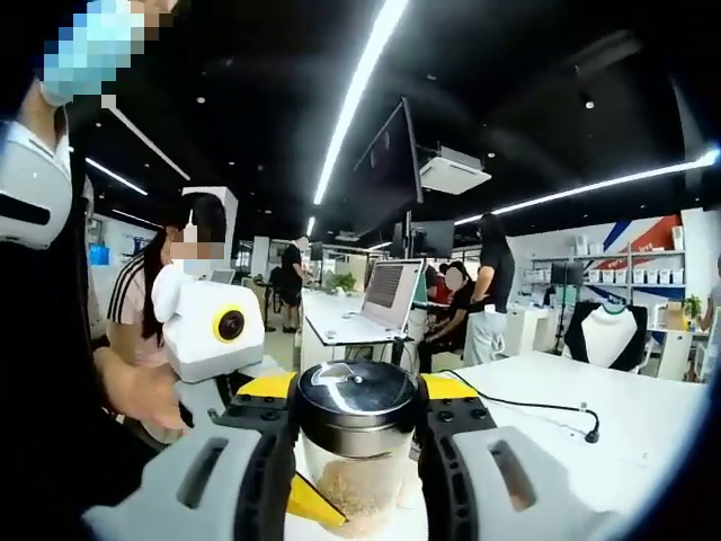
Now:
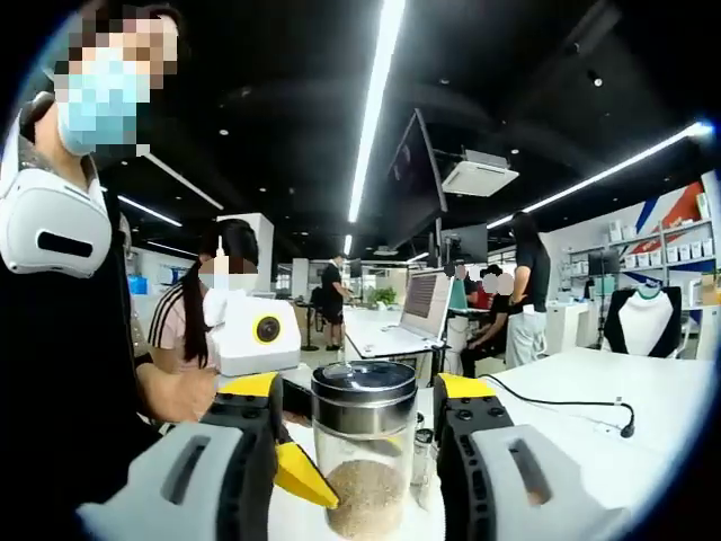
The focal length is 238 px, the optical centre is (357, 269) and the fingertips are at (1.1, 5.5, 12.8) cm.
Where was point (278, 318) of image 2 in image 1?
[243, 311]
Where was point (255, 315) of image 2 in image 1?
[217, 305]
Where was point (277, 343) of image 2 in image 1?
[241, 340]
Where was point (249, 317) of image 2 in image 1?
[211, 309]
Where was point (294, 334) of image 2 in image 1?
[258, 328]
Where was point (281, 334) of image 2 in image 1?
[244, 329]
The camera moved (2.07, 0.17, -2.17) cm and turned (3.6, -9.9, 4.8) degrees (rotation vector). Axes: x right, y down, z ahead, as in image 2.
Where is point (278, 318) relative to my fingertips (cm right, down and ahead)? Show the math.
In image 1: (243, 311)
Lens distortion: too large to triangulate
Depth ≈ 18.3 cm
Right of the camera ≈ -6.4 cm
Down from the camera ≈ 3.9 cm
Offset = (right, down, depth) - fingertips = (-6.4, 3.9, 18.3) - (1.1, 5.5, 12.8) = (-7.5, -1.6, 5.5) cm
Between the fingers? no
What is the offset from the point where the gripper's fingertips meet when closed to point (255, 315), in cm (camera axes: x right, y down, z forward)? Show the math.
In image 1: (217, 305)
Lens distortion: too large to triangulate
Depth ≈ 17.0 cm
Right of the camera ≈ -7.9 cm
Down from the camera ≈ 3.5 cm
Offset = (right, down, depth) - fingertips = (-7.9, 3.5, 17.0) - (1.1, 5.5, 12.8) = (-9.0, -2.0, 4.2) cm
Between the fingers? no
